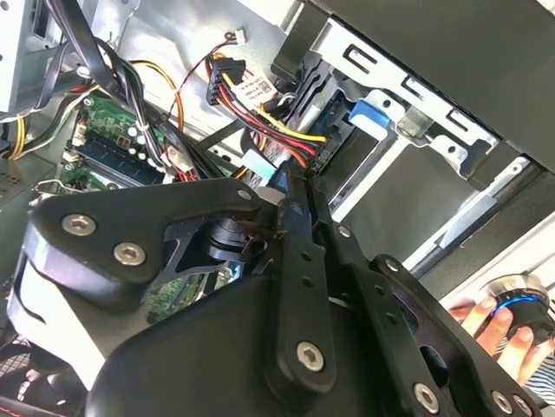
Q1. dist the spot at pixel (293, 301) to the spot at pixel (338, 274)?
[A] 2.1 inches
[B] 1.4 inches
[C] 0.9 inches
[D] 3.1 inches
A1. B

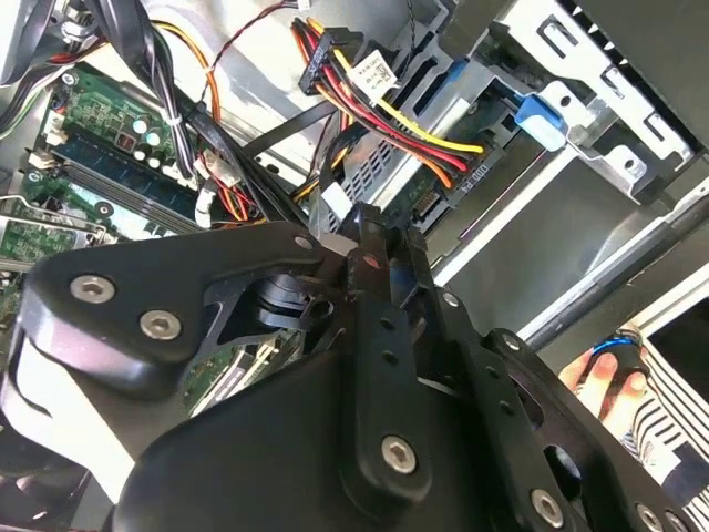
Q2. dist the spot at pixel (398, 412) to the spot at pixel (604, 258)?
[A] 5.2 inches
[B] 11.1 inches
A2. A

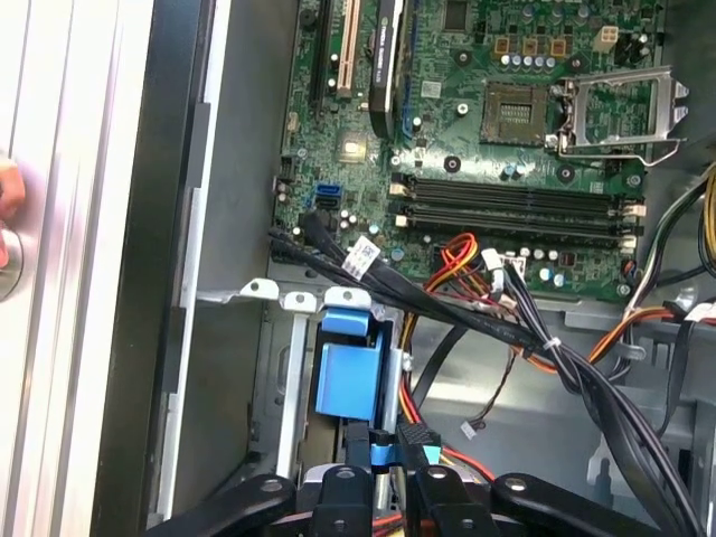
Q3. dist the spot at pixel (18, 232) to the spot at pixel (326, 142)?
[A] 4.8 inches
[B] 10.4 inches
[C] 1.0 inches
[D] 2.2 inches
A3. B

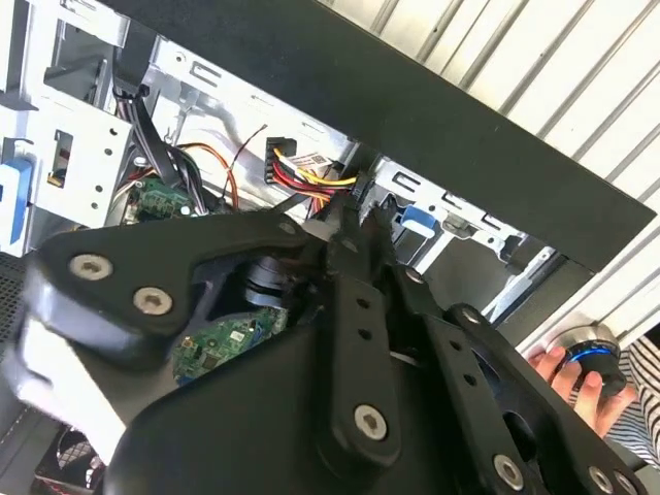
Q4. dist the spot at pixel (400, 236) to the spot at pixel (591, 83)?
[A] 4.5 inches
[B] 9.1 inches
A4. B

